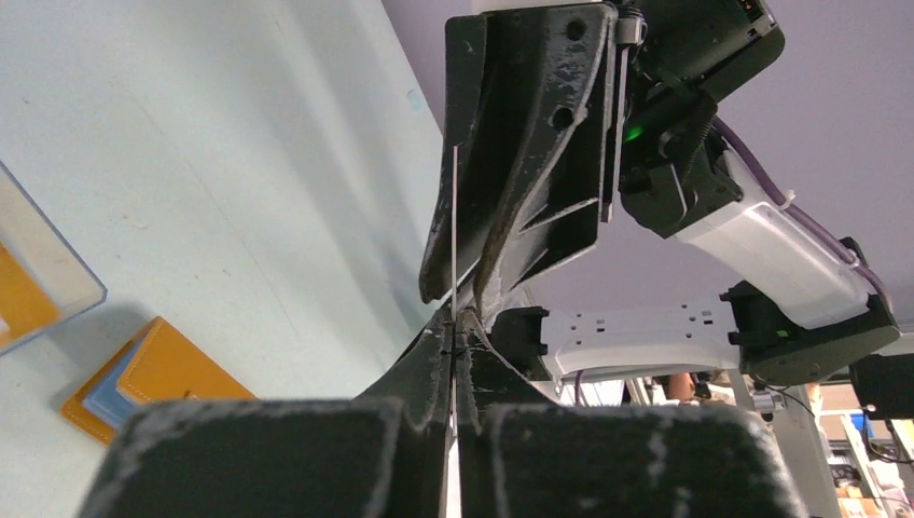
Would the centre of the photo get closer to the card holder located at 160,369 if the card holder located at 160,369 were nudged slightly rightward?
yes

Would the tan-orange credit card located at 29,312 survive a crop that discards the right half of the image?
yes

